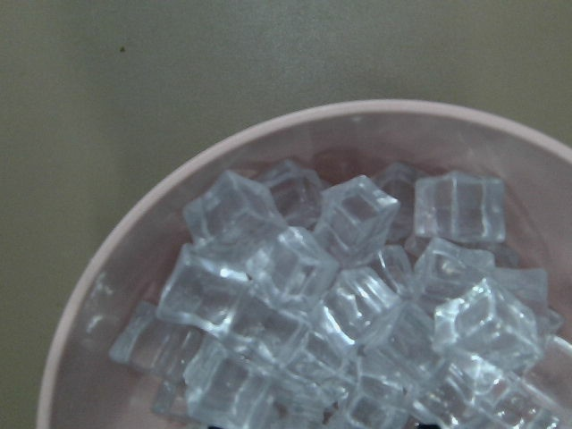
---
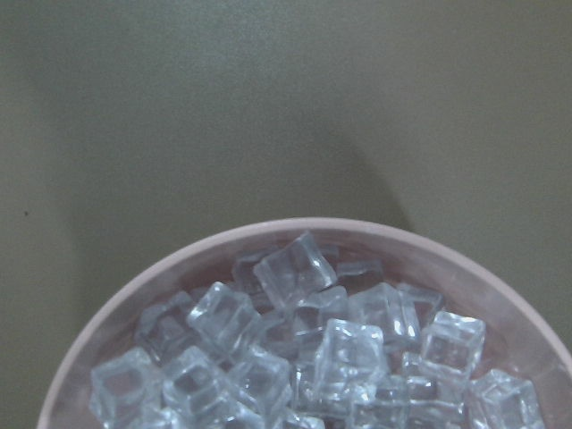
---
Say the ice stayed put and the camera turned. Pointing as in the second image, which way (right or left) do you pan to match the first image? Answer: Left.
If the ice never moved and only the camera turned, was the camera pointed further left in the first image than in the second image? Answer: Yes.
